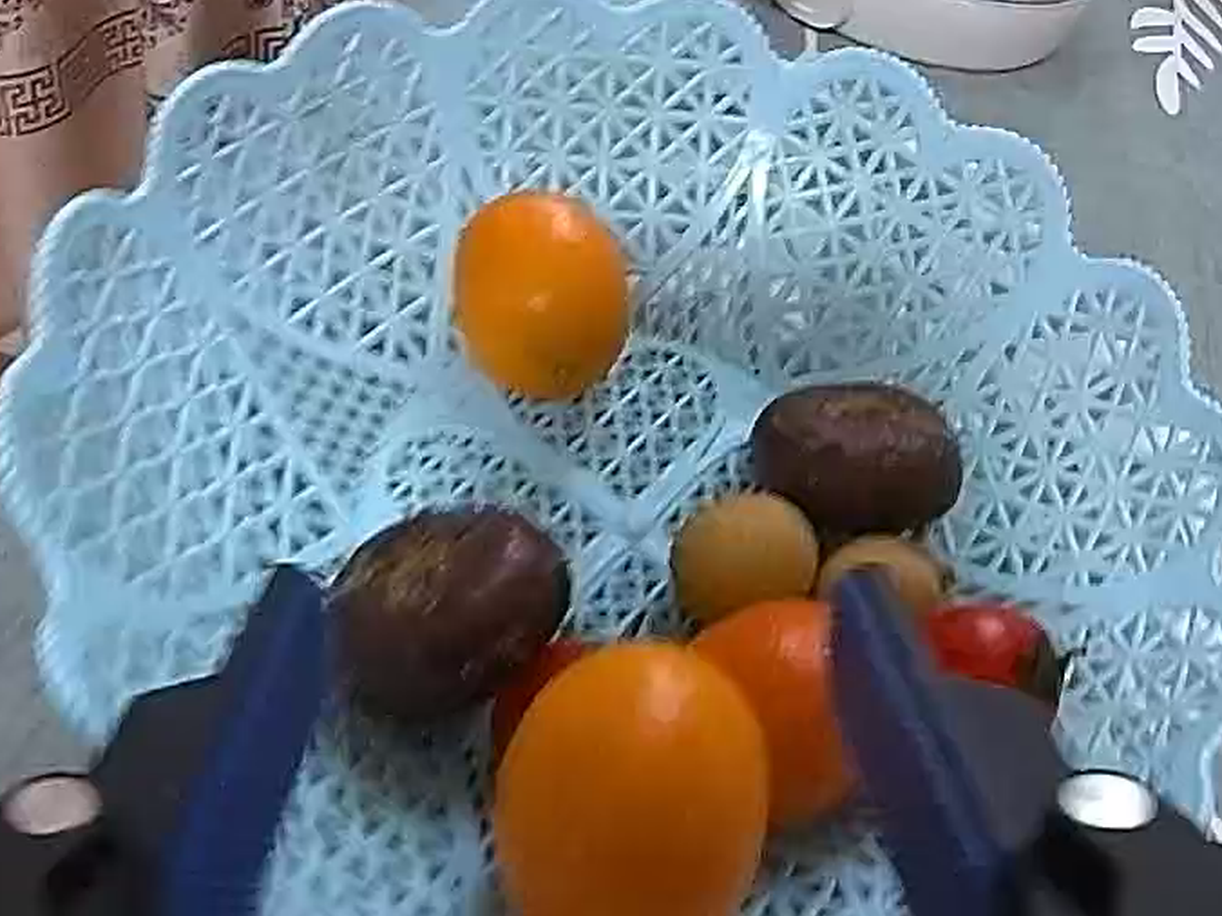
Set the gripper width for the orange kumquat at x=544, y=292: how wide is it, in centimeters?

3.6 cm

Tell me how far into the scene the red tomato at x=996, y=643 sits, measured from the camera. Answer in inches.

6.4 in

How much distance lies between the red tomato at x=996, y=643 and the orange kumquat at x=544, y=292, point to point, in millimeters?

105 mm

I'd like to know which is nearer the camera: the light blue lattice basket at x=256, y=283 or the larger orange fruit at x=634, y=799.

The larger orange fruit

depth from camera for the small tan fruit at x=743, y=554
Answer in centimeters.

18.8 cm

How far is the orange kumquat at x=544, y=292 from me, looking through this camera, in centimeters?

21.2 cm

